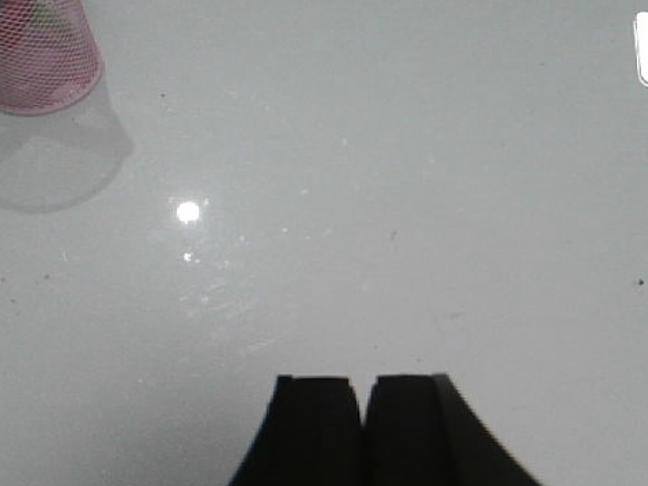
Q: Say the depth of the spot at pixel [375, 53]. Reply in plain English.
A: It's about 19.3 in away.
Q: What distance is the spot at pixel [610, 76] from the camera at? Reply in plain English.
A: The spot at pixel [610, 76] sits about 19.1 in away.
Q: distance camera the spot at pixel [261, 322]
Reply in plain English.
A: Roughly 15.1 in from the viewpoint.
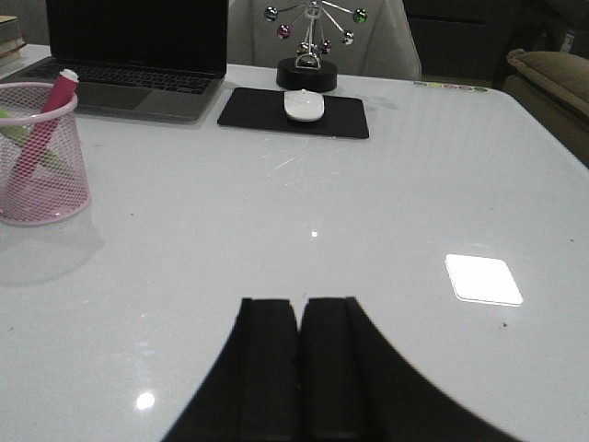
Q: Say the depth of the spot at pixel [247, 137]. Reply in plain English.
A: It's about 23.1 in away.
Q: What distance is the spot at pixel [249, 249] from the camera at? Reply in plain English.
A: The spot at pixel [249, 249] sits about 15.5 in away.
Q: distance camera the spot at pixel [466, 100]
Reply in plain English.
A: Roughly 30.7 in from the viewpoint.
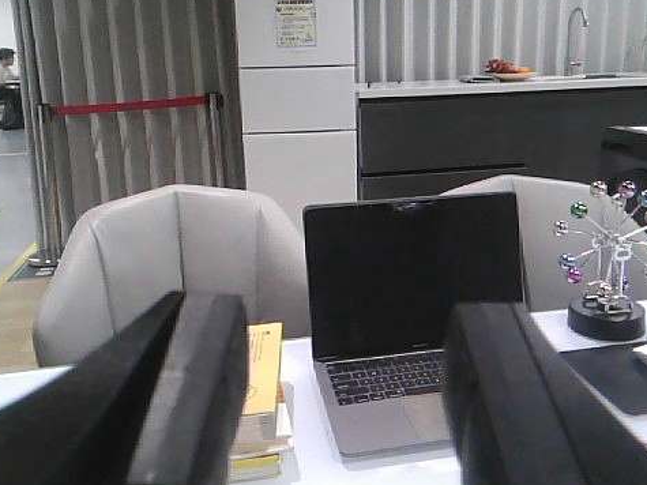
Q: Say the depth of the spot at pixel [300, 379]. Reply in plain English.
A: It's about 34.1 in away.
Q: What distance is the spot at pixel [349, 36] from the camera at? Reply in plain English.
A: The spot at pixel [349, 36] sits about 128.4 in away.
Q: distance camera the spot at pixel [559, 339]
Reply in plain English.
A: Roughly 37.2 in from the viewpoint.
